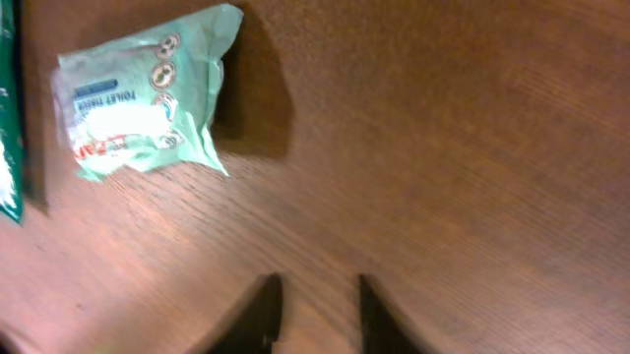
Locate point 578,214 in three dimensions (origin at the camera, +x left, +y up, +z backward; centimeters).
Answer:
(-9.3, -1.4, -11.0)

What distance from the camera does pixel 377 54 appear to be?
13.0cm

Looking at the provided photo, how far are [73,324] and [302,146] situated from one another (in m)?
0.281

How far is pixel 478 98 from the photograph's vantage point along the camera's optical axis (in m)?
0.117

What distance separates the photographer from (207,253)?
191 mm

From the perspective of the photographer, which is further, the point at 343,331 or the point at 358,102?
the point at 343,331

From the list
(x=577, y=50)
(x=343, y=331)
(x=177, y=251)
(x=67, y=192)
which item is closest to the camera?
(x=577, y=50)

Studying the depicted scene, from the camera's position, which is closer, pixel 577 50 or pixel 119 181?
pixel 577 50

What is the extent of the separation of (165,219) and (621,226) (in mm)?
218

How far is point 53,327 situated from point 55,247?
89mm

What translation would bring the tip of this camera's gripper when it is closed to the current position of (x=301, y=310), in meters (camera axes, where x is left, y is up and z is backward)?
(0.005, -0.036, -0.074)

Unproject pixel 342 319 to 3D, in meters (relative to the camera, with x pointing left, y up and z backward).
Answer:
(-0.015, -0.071, -0.159)

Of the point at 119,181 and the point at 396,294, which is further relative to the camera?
the point at 119,181

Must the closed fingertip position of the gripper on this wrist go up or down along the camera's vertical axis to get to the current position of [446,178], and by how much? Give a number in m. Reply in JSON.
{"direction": "up", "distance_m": 0.034}

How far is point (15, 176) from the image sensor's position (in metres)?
0.254

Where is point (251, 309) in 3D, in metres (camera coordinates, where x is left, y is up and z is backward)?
(0.014, -0.030, -0.072)

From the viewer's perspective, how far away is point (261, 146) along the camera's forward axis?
0.528 ft

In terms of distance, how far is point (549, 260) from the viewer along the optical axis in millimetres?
116

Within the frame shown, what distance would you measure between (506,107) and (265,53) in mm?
105

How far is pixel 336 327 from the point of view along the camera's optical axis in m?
0.161

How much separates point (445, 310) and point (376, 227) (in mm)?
45

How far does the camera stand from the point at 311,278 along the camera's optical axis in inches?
6.39

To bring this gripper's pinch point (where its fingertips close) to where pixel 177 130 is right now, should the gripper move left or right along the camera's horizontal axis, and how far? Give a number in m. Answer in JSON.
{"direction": "left", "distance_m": 0.060}

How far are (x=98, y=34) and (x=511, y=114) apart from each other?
0.231 m

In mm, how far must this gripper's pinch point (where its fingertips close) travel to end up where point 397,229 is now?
59

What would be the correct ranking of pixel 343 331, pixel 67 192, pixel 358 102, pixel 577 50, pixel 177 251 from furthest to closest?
pixel 67 192, pixel 177 251, pixel 343 331, pixel 358 102, pixel 577 50

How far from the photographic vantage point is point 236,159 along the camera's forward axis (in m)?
0.169
